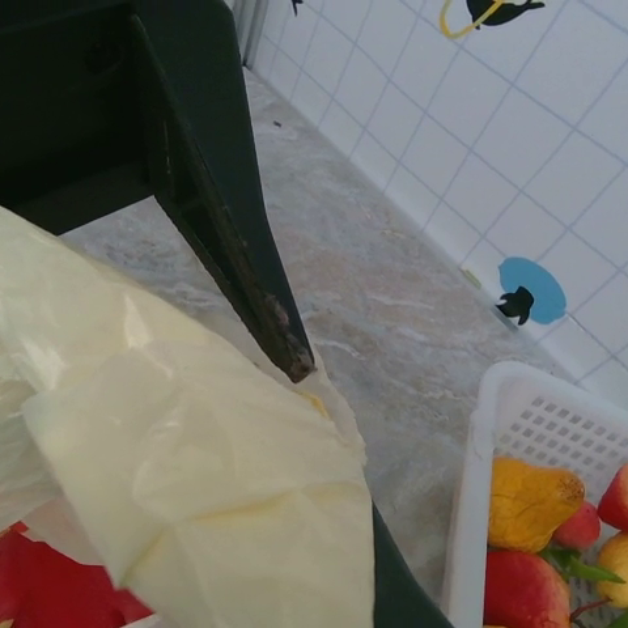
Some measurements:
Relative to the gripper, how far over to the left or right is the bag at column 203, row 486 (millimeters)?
That's 15 millimeters to the left.

